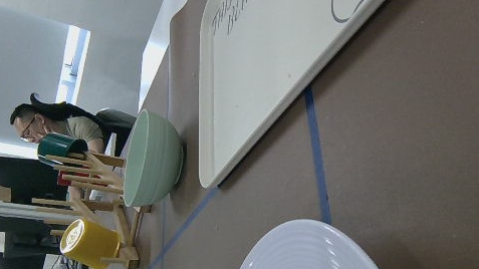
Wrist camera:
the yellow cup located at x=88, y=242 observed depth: 0.76 m
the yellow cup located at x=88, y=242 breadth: 0.09 m
